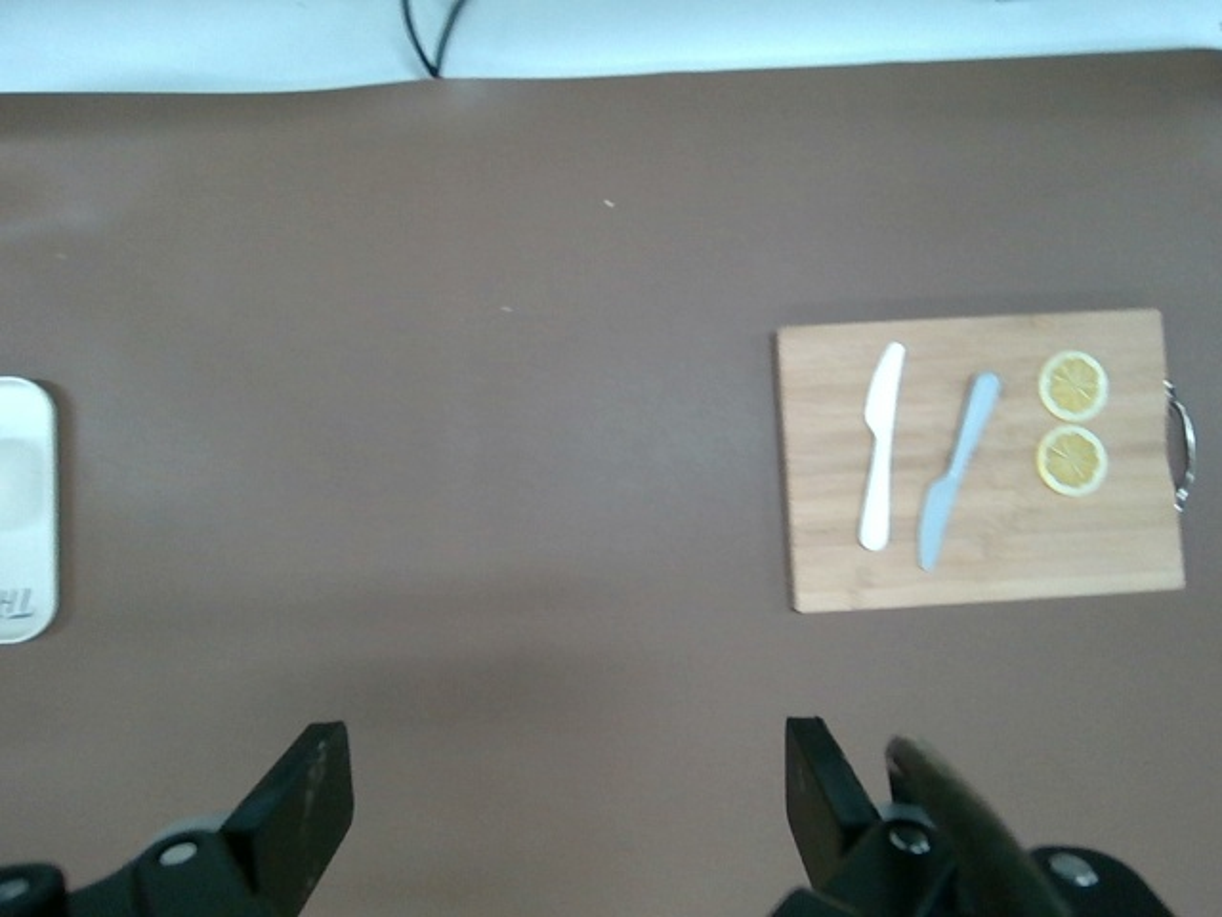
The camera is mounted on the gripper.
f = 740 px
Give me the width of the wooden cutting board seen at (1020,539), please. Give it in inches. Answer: 12.9
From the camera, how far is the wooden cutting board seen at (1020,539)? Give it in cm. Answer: 61.6
